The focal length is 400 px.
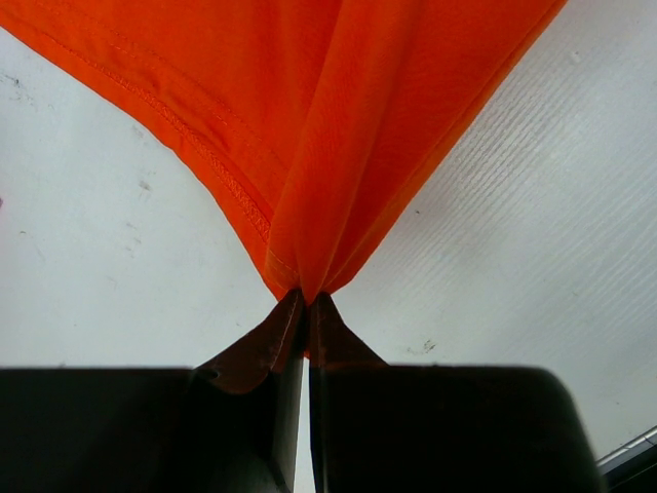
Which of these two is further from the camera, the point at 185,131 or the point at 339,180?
the point at 185,131

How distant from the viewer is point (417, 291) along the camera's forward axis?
226 mm

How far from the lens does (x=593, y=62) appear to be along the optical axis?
16.5cm

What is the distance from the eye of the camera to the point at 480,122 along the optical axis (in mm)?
182

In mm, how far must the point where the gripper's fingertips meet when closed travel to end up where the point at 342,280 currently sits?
16

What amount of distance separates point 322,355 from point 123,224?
0.203 meters

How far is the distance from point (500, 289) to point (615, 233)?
5.9 centimetres

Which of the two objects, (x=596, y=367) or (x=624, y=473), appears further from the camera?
(x=624, y=473)

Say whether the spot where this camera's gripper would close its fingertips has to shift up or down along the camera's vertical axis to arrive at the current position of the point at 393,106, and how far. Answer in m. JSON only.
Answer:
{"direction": "up", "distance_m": 0.075}

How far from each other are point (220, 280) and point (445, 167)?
5.76 inches

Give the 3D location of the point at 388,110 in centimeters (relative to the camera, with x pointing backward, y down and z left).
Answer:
(-15.8, -5.6, -2.5)

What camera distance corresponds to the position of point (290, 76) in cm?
18.2

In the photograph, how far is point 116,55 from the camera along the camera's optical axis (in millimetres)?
195

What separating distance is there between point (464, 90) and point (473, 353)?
14.9 centimetres

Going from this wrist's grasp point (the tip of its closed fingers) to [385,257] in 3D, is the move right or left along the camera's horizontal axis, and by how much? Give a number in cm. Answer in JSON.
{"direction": "right", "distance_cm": 3.9}

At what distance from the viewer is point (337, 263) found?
153 mm

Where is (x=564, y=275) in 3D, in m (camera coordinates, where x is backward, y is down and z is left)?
(-0.206, 0.012, -0.124)

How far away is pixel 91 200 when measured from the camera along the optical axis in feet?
0.787

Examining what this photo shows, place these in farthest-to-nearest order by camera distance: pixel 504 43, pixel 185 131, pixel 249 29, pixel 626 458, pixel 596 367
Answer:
pixel 626 458 → pixel 596 367 → pixel 185 131 → pixel 249 29 → pixel 504 43

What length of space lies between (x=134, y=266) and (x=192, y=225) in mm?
54

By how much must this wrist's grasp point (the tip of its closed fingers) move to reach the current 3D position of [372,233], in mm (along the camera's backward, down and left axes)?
(-12, -25, -25)

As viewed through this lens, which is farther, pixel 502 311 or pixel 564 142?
pixel 502 311

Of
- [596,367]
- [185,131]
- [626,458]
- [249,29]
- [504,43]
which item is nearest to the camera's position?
[504,43]

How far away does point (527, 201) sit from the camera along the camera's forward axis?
0.194 meters

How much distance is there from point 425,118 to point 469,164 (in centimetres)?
4.3

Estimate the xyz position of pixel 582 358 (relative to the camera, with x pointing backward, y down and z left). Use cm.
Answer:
(-22.5, 6.0, -14.6)

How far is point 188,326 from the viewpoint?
0.268 meters
